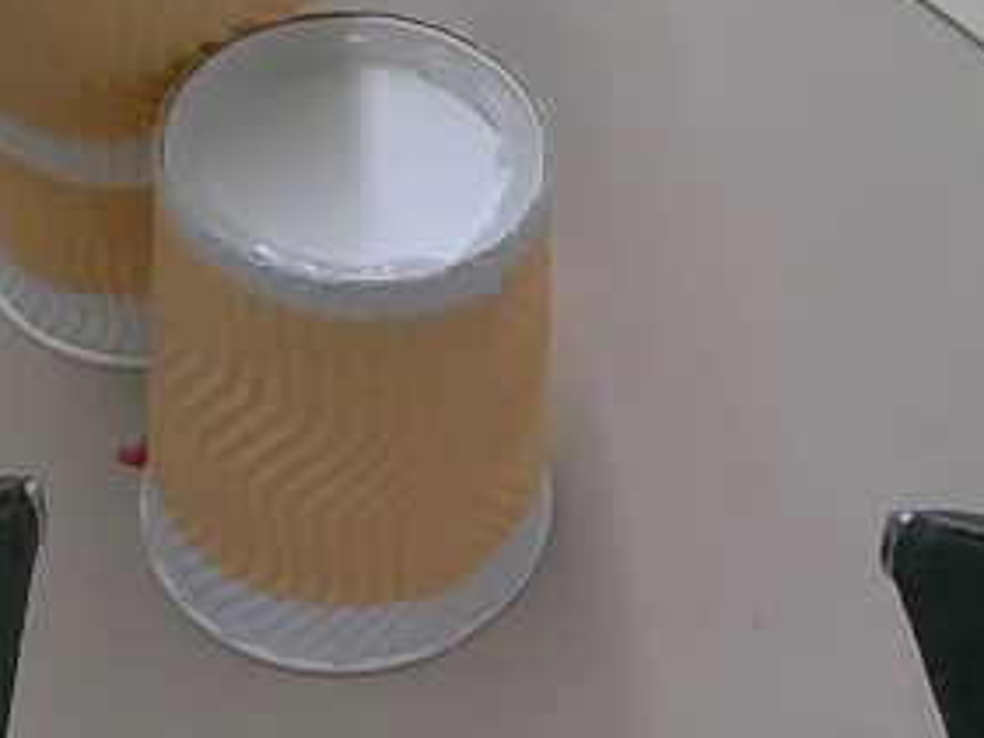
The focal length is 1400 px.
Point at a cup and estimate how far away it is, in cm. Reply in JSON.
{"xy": [344, 498], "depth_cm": 20.1}
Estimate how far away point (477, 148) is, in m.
0.190
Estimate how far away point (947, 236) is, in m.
0.296
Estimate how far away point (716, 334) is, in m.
0.278
